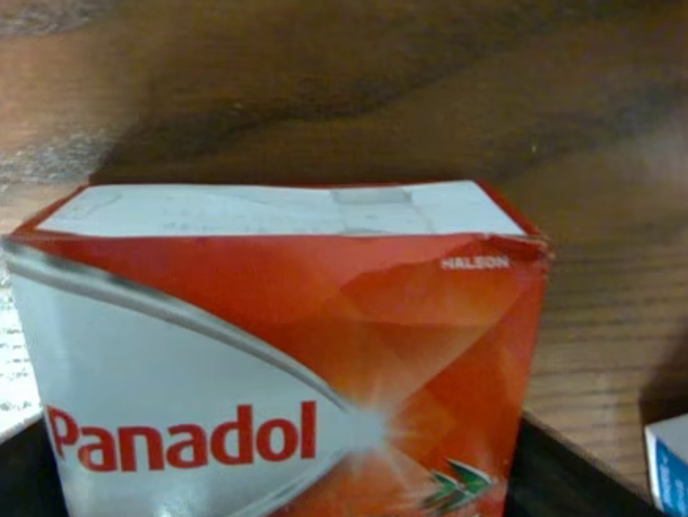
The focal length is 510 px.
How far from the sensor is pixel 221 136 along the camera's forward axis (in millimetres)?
87

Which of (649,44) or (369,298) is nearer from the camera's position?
(369,298)

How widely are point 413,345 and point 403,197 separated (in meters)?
0.027

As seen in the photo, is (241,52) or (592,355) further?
(592,355)

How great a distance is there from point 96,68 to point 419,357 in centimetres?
6.9

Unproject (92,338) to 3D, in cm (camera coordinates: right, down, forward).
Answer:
(-3.0, 1.0, 5.8)

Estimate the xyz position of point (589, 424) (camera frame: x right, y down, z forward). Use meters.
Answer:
(0.054, 0.037, 0.119)

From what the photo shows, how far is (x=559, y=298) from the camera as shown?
0.355ft

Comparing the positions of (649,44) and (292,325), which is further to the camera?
(649,44)

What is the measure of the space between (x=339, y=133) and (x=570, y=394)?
7.5 cm

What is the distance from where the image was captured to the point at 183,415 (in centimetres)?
6.3

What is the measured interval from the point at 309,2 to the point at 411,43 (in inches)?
0.74

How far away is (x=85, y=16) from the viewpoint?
0.255 feet

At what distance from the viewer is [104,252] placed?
2.26 inches

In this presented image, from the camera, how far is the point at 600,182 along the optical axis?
10.2 cm

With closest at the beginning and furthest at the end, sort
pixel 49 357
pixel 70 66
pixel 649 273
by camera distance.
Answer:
pixel 49 357 < pixel 70 66 < pixel 649 273

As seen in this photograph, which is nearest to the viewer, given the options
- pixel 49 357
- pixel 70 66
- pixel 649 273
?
pixel 49 357

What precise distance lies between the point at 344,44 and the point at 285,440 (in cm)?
6.4

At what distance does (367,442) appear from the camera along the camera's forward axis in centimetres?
6.8

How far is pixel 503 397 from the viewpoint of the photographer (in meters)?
0.071

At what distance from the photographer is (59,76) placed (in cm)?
8.0

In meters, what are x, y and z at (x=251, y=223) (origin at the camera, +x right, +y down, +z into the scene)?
(-0.012, -0.005, 0.066)
